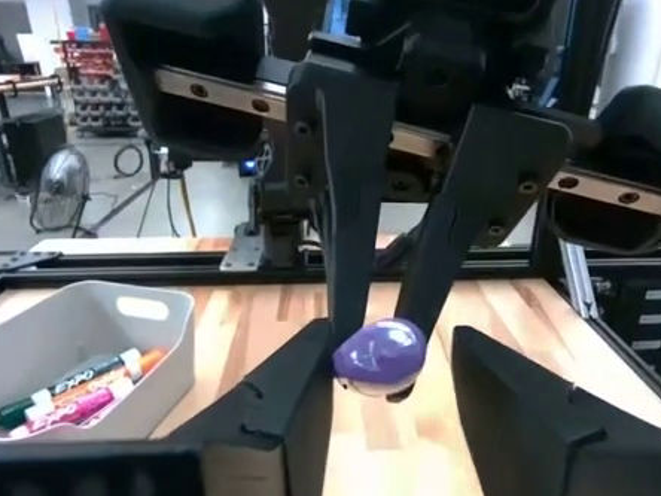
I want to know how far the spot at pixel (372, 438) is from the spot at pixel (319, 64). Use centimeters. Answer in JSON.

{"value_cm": 32.7}

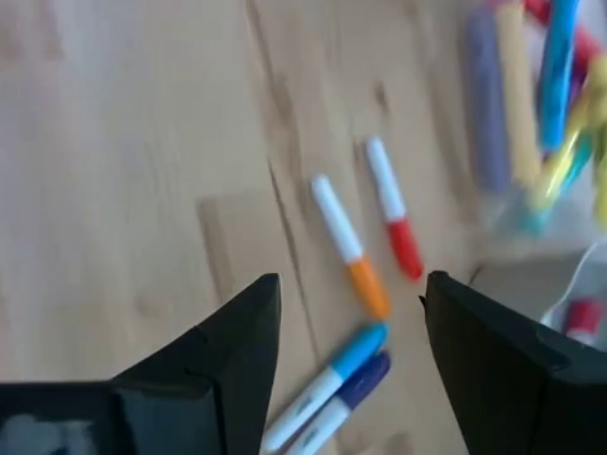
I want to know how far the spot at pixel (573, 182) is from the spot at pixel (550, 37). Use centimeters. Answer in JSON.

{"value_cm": 10.3}

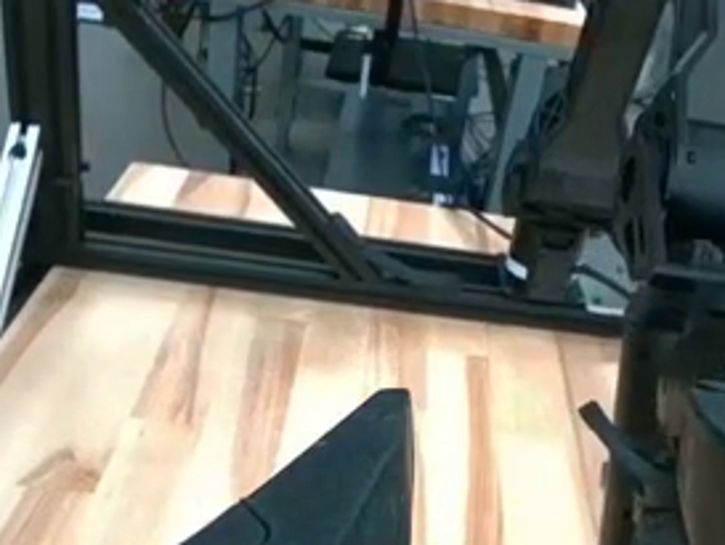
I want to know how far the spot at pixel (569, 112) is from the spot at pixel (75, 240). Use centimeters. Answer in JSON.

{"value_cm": 35.8}

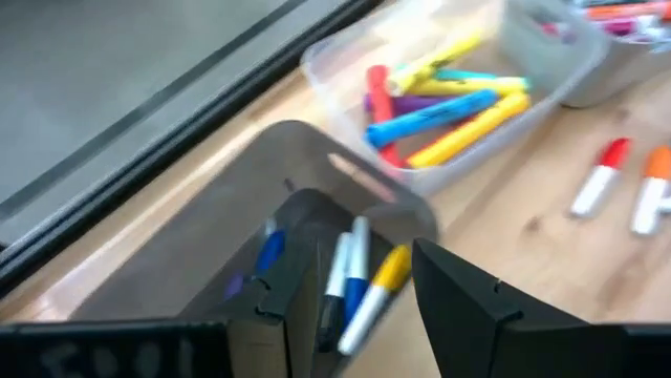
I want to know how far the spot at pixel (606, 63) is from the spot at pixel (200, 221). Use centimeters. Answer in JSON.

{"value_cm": 33.6}

